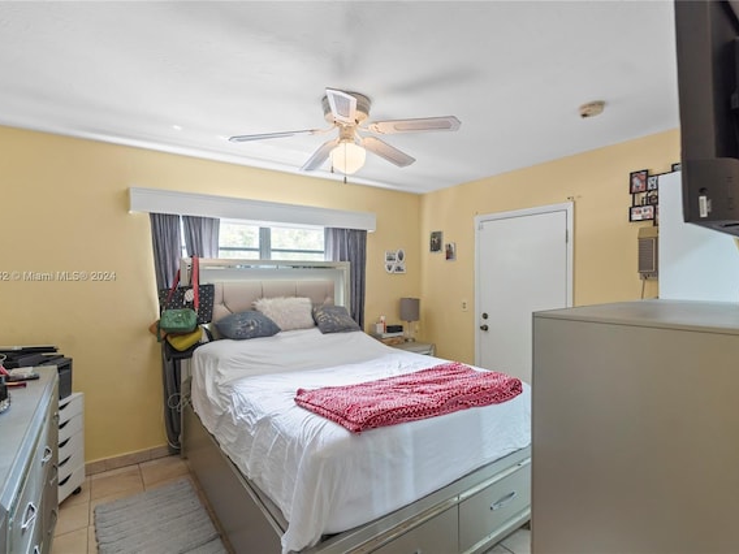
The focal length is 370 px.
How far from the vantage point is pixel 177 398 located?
304 cm

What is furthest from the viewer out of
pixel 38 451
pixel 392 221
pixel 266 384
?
pixel 392 221

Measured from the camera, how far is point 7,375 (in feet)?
5.68

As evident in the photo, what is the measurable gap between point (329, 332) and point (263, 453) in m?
1.65

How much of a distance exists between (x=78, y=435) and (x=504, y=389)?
9.33 ft

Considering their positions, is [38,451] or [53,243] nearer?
[38,451]

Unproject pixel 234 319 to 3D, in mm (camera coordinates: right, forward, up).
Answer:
(-1105, 3027, -349)

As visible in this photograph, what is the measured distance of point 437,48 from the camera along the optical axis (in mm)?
1707

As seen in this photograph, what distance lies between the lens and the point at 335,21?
1529 millimetres

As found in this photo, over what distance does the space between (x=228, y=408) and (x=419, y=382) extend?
1135mm

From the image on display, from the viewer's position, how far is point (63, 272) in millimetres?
2706

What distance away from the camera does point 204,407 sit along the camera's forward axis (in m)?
2.50

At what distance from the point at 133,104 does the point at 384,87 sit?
60.0 inches

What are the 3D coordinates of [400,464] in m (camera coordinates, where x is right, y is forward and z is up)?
(0.13, 1.63, -0.83)

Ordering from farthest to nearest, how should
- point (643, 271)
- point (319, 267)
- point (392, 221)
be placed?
point (392, 221), point (319, 267), point (643, 271)

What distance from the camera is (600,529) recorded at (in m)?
0.77

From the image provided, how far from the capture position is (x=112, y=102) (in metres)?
2.19

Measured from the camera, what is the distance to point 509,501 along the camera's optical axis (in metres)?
2.05

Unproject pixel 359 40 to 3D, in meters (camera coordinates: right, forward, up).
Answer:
(-0.04, 1.65, 1.05)

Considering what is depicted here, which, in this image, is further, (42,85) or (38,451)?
(42,85)

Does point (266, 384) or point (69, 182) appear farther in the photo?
point (69, 182)

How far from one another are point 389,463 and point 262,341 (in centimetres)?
166

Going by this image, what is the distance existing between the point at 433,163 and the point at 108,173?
2680 millimetres
